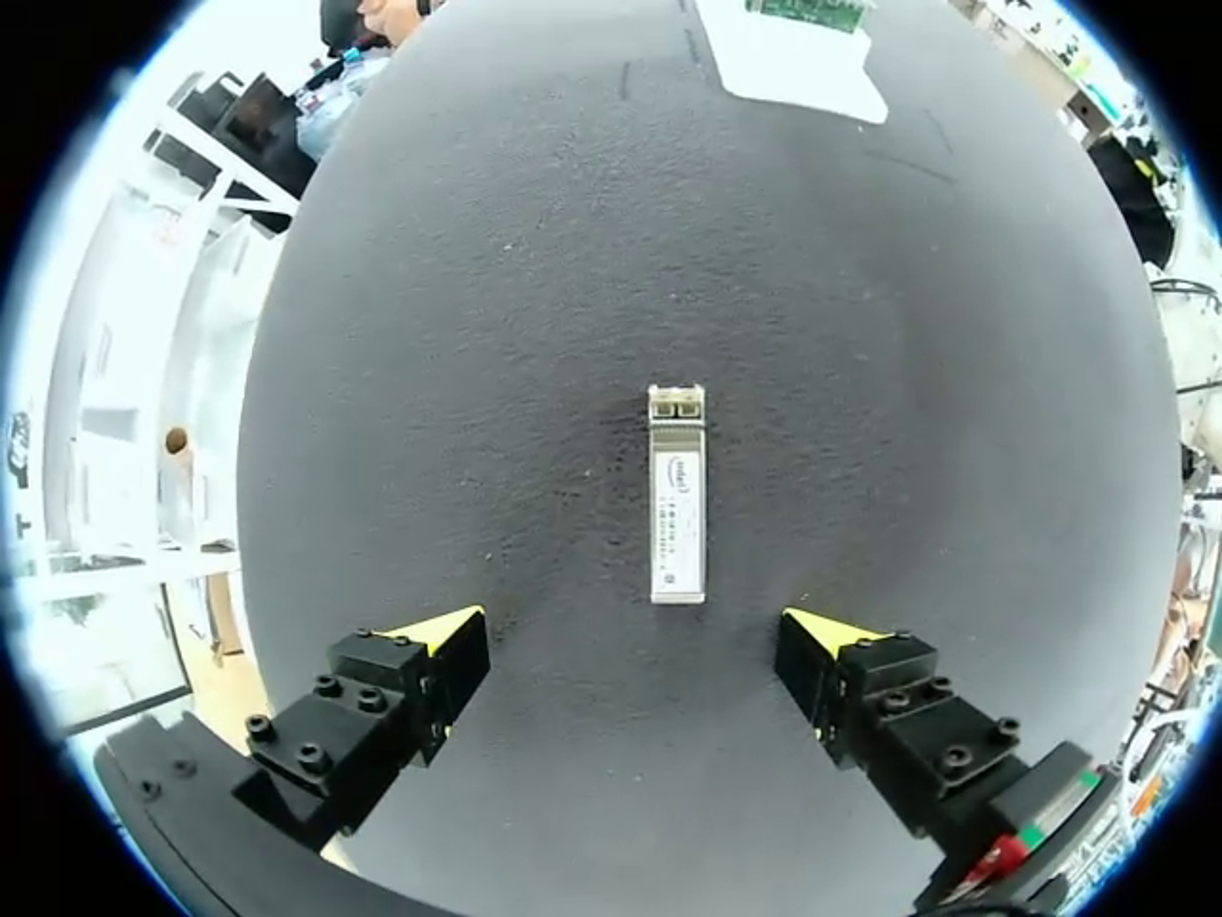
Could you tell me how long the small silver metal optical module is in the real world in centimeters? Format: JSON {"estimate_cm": 5.6}
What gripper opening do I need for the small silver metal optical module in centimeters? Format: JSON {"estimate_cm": 1.4}
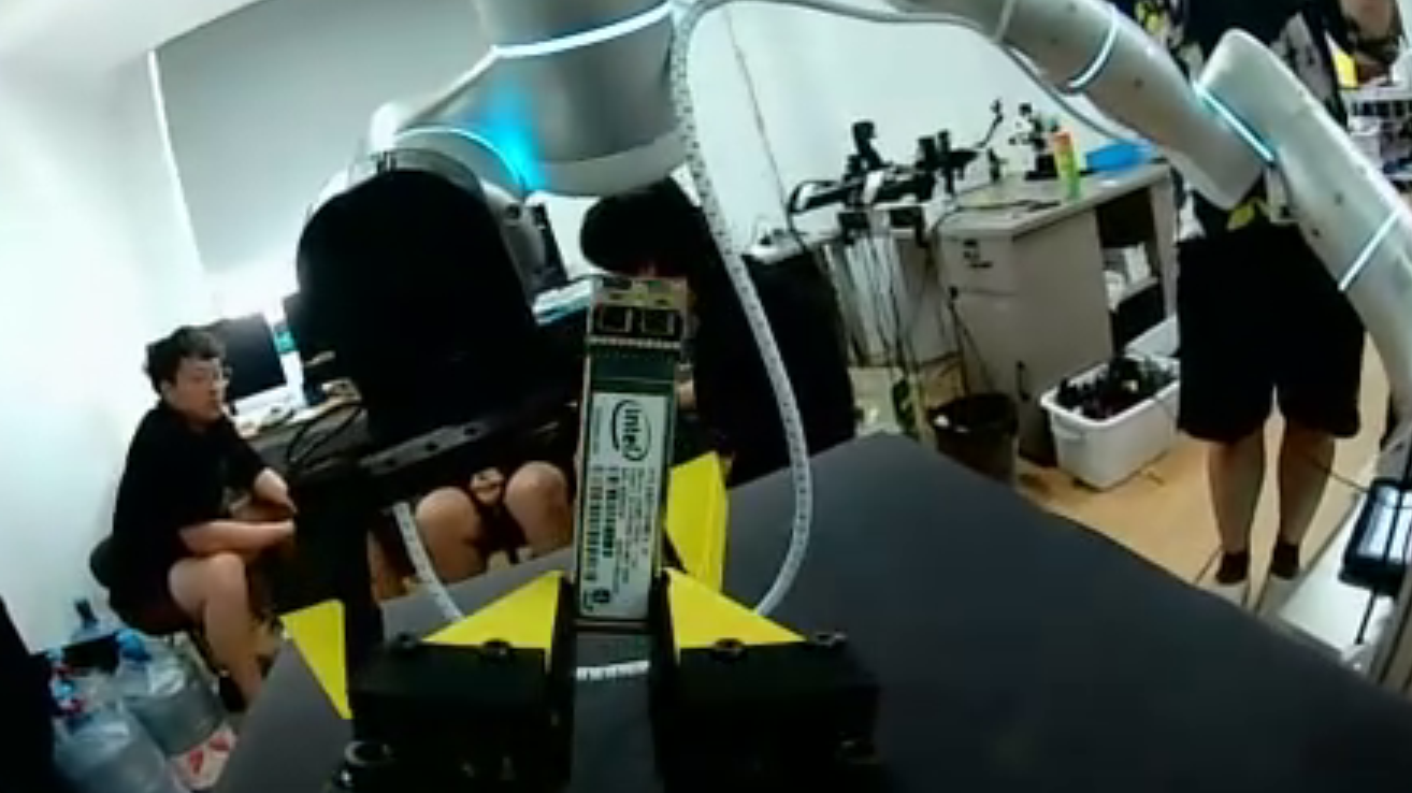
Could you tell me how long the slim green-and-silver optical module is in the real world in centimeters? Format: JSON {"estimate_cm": 5.6}
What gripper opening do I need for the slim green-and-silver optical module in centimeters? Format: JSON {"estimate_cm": 1.3}
